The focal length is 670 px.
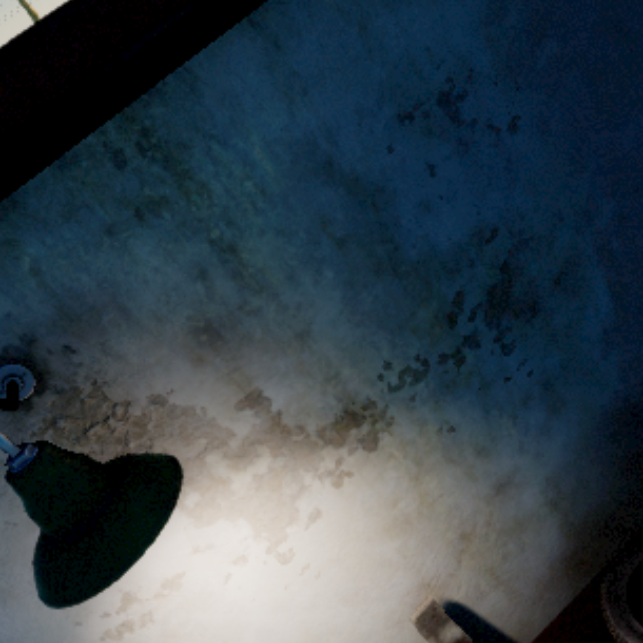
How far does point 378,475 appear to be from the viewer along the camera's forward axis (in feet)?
8.84

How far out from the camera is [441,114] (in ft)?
7.89

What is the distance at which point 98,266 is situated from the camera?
6.88 feet

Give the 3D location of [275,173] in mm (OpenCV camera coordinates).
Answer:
(-135, -461, 2229)

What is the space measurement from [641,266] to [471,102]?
3.94 feet

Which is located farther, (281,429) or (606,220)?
(606,220)

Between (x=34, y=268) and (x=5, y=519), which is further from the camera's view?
(x=5, y=519)

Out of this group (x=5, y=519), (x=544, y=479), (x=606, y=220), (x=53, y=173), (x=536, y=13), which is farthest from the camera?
(x=544, y=479)

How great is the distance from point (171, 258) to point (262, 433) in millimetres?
700

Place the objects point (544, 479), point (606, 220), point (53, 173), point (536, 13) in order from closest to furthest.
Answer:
point (53, 173) < point (536, 13) < point (606, 220) < point (544, 479)

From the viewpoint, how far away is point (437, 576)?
2977mm

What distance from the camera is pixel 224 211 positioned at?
2.20 meters

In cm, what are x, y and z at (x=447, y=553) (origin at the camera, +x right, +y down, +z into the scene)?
(59, 107, 296)

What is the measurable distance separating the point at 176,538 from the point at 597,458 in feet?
6.76

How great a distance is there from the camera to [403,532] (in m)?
2.83

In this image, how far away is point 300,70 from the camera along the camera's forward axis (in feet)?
7.16

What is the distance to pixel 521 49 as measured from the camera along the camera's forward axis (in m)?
2.46

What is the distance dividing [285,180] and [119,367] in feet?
2.61

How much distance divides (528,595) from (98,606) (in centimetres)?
209

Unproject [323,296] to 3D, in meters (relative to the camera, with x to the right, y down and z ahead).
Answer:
(0.02, -0.08, 2.40)

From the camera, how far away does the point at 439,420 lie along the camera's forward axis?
108 inches

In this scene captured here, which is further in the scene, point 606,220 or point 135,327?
point 606,220

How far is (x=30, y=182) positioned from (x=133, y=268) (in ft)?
1.15
